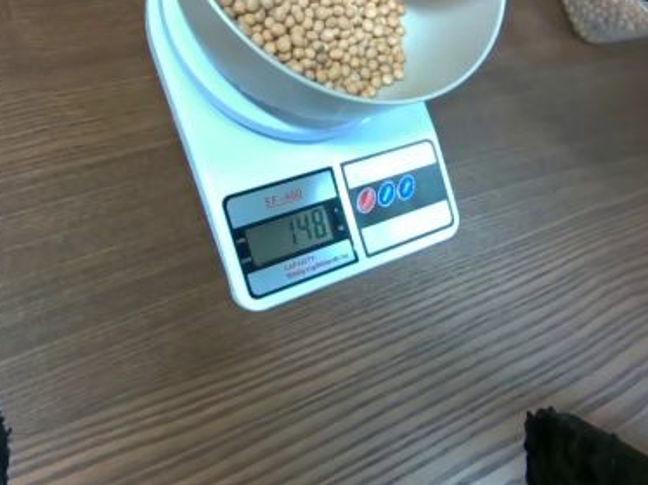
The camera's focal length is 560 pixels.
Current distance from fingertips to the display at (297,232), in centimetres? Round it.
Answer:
Approximately 21 cm
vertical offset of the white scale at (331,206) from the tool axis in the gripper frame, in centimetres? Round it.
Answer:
Down 5 cm
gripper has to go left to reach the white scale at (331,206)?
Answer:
No
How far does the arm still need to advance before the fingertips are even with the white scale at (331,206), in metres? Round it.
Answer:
Approximately 0.22 m
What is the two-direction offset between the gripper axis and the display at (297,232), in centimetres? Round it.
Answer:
Right 1 cm, down 6 cm
